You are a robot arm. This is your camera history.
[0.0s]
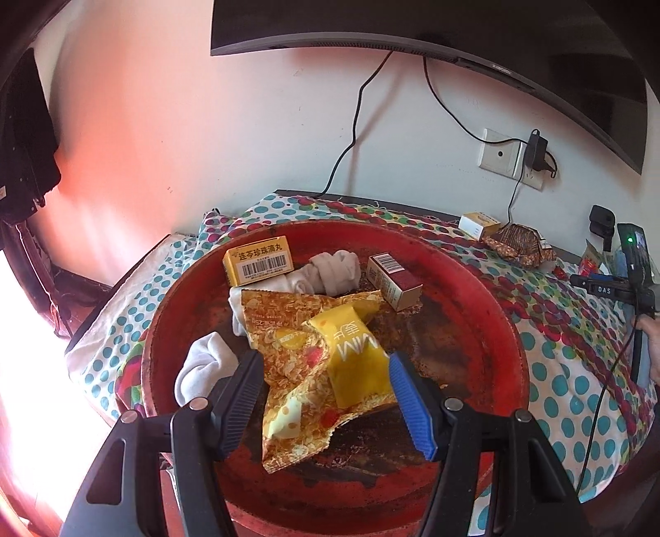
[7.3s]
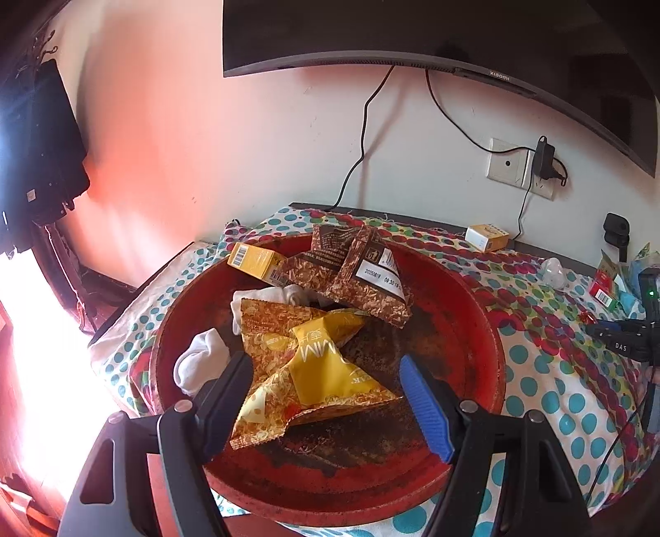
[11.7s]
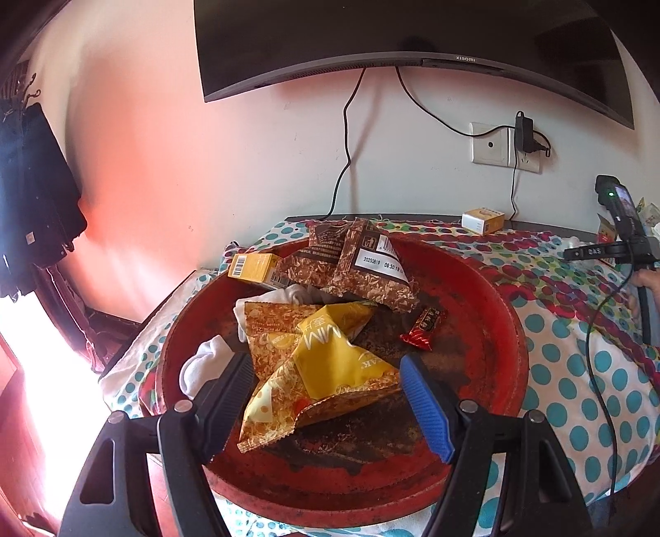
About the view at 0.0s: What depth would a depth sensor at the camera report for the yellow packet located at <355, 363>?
5.2 inches
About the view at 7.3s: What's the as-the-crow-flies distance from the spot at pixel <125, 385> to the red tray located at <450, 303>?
20.6 inches
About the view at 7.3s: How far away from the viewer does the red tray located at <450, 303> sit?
10.5 inches
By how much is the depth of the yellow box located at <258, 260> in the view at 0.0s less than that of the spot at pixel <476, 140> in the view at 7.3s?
6.4 inches
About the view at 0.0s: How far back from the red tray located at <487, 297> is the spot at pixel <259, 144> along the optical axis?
9.1 inches
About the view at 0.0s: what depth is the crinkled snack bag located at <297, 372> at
6.1 inches
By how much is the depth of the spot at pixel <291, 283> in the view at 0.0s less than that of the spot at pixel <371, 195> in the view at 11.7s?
11.6 inches
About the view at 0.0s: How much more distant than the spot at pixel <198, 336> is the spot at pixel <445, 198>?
9.6 inches
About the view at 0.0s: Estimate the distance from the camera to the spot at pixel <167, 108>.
16.0 inches
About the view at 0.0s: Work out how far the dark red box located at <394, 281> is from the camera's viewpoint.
9.5 inches
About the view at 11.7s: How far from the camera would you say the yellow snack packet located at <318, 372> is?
5.7 inches
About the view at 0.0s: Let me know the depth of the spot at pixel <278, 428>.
4.7 inches
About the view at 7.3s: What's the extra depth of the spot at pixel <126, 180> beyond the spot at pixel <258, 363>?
18.5 inches
